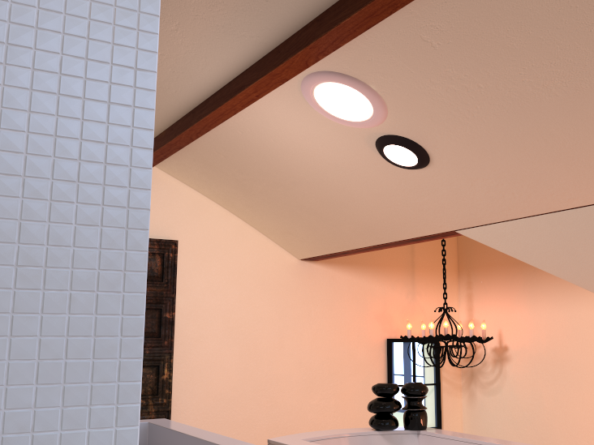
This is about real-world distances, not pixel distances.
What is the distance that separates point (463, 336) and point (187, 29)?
2.97 metres

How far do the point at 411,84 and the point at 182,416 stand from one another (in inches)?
98.8

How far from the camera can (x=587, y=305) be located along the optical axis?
425 cm

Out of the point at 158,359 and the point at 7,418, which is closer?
the point at 7,418

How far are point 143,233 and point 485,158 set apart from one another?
2.31 metres

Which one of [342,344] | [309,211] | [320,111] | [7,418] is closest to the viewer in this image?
[7,418]

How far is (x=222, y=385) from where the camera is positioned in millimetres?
4292

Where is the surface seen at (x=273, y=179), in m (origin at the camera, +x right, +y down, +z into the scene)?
(-0.12, -0.23, 3.78)

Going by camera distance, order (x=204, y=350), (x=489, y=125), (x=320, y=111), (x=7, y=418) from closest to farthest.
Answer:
(x=7, y=418), (x=489, y=125), (x=320, y=111), (x=204, y=350)

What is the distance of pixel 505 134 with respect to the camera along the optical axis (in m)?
2.56

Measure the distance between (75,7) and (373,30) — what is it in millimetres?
1857

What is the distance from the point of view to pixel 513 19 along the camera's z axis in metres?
2.07

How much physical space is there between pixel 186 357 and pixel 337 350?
104 cm

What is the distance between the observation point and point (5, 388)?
549 millimetres

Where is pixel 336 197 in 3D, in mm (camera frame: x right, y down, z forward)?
(200, -127, 3629)

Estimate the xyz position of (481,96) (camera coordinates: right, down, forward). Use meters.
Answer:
(0.63, -0.43, 2.44)

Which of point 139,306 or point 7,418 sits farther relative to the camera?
point 139,306

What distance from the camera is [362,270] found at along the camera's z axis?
4.89 m

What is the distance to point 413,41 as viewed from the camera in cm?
234

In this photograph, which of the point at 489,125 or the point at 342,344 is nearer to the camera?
the point at 489,125

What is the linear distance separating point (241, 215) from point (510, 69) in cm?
245

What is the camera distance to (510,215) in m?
3.01

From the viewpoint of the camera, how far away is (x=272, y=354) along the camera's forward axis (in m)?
4.47
